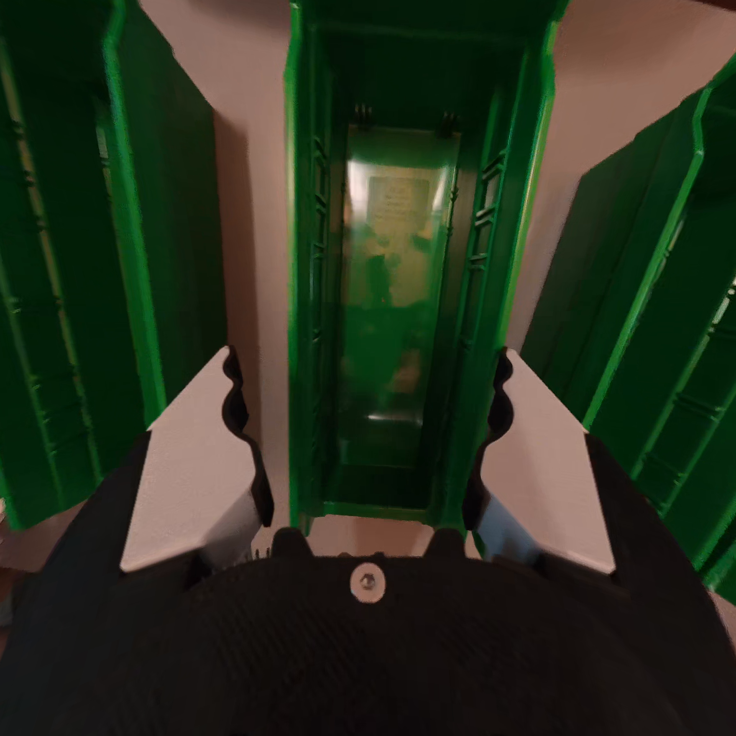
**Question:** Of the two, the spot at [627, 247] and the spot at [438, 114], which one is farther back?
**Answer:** spot at [438, 114]

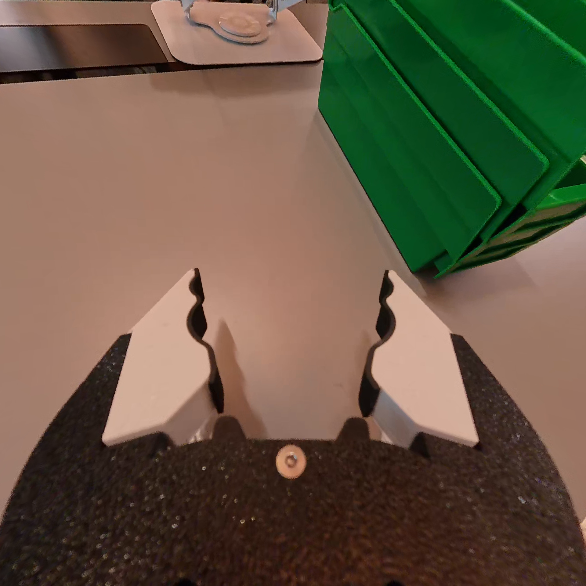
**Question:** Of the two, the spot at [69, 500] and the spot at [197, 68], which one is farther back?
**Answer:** spot at [197, 68]

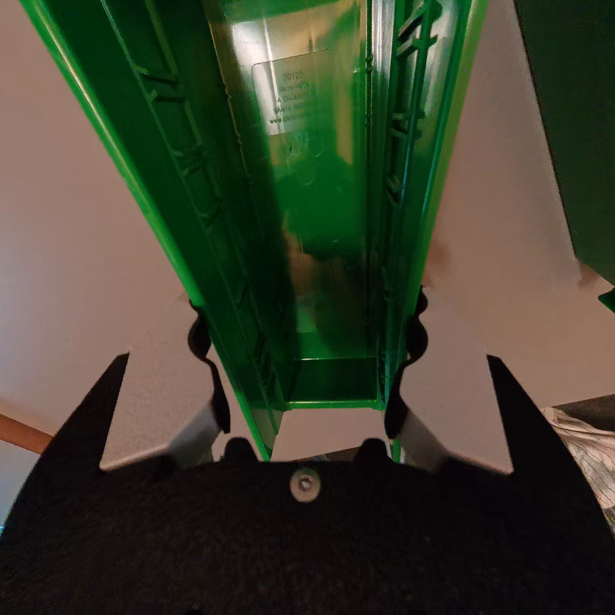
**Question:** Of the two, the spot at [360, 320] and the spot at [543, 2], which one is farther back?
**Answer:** spot at [360, 320]

